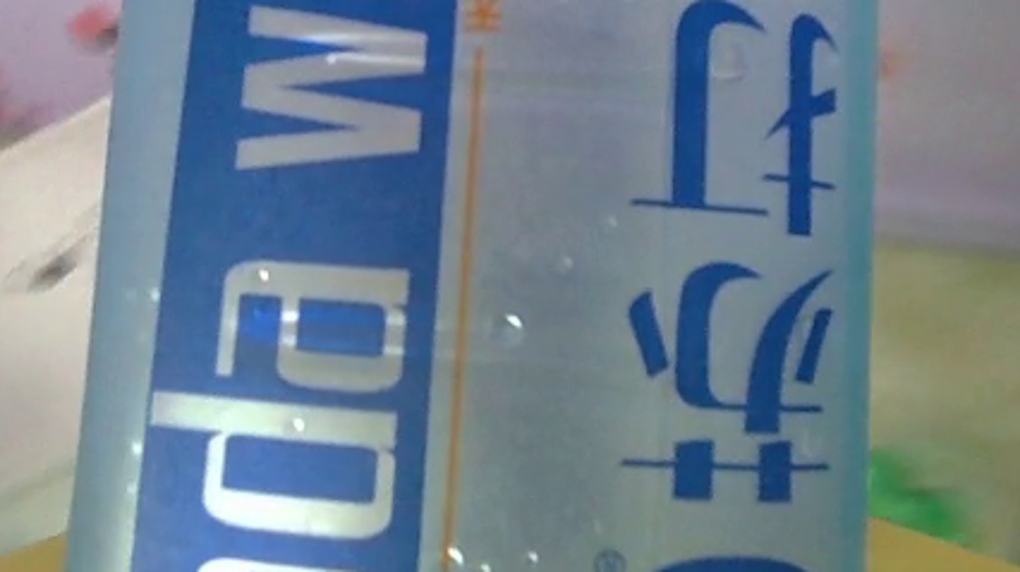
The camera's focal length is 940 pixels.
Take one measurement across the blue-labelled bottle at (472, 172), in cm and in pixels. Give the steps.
Actual size ≈ 5.2 cm
Endpoints: (111, 162), (869, 184)
Apparent size = √((869 − 111)² + (184 − 162)²) = 758 px
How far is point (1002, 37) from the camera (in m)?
0.432
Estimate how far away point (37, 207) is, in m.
0.569
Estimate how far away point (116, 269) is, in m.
0.062
